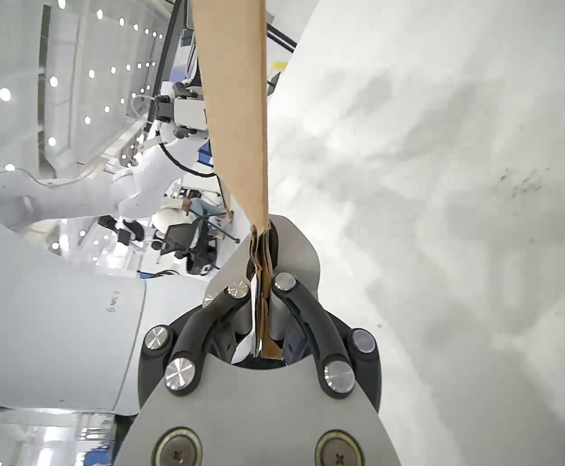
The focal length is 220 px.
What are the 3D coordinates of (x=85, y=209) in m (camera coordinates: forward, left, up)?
(0.463, 0.459, 0.053)

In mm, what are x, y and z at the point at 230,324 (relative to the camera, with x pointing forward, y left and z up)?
(79, 20, -34)

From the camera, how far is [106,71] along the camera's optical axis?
4151 millimetres

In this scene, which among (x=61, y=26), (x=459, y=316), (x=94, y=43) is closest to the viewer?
(x=459, y=316)

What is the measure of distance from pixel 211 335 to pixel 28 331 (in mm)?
351

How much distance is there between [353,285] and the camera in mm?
225

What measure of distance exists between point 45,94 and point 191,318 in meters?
5.659

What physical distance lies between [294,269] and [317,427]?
0.059 meters

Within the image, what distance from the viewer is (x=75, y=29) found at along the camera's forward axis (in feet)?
10.284

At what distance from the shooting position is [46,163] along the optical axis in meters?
3.719

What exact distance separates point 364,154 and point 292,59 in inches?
18.54

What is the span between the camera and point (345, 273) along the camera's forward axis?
237 millimetres

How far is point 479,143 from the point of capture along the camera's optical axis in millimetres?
154

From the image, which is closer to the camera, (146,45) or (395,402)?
(395,402)

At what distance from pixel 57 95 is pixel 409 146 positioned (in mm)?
5814

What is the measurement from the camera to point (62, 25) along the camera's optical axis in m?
2.877

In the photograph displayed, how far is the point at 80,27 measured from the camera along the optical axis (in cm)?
320.2

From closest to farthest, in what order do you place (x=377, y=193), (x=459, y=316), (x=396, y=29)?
(x=459, y=316) < (x=377, y=193) < (x=396, y=29)

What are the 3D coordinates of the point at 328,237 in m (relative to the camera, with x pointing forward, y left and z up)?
(0.274, -0.053, -0.008)

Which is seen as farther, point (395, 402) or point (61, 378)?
point (61, 378)

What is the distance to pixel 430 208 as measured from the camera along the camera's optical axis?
0.577 ft

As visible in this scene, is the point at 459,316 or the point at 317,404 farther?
the point at 459,316

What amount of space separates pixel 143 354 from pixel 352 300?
0.632 ft
